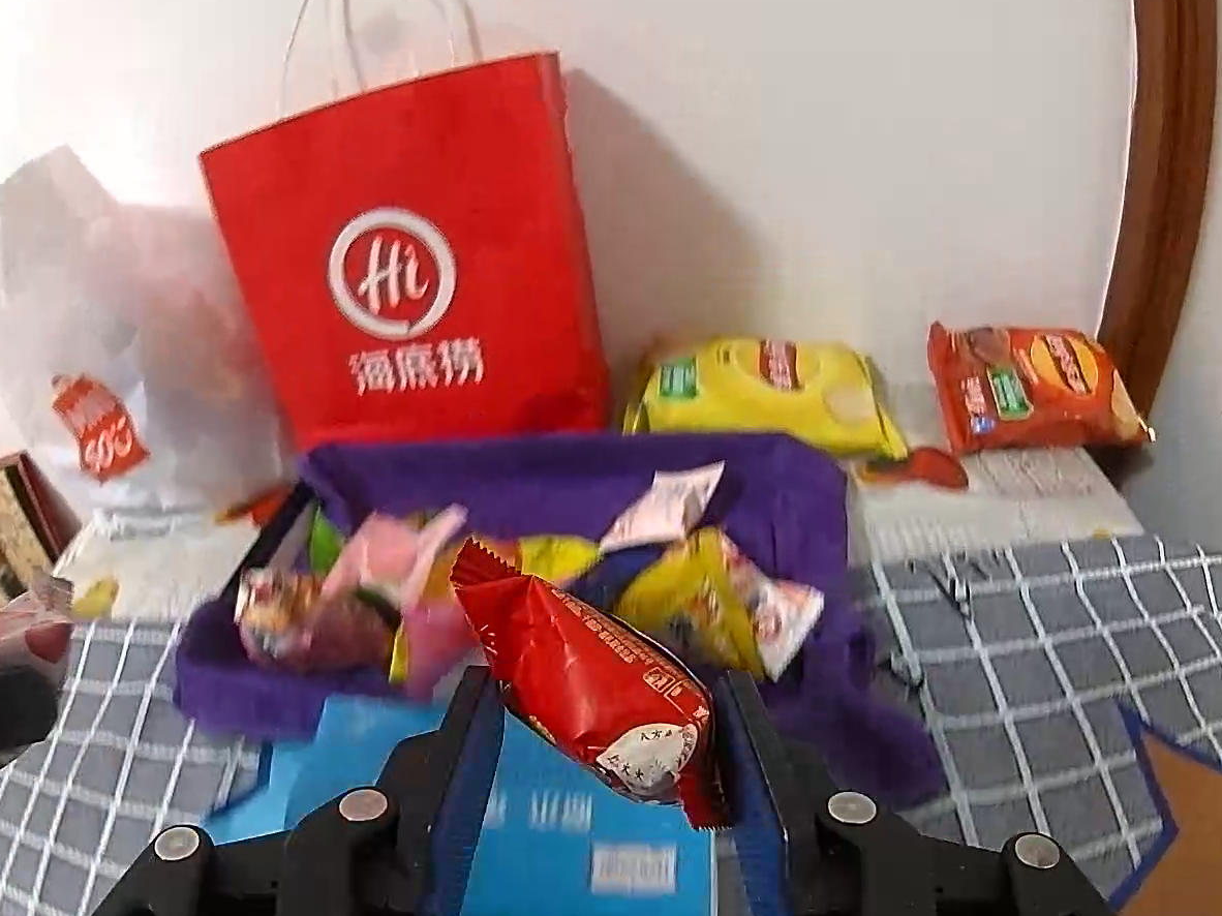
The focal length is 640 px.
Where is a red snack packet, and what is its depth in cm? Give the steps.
Position in the image: (581, 676)
Endpoints: (552, 744), (632, 631)
Apparent span = √((632 − 552)² + (744 − 631)²) = 138 px
True span ≈ 2.4 cm
Distance = focal length × true span / apparent span = 640 × 2.4 / 138 = 11.1 cm
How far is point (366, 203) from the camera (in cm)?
32.0
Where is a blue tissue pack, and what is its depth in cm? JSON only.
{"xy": [581, 867], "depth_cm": 17.6}
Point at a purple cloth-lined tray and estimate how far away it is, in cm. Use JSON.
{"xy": [782, 498], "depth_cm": 35.9}
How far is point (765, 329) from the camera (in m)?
0.47
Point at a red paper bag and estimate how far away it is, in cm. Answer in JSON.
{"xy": [402, 233], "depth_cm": 33.3}
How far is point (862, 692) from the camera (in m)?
0.24
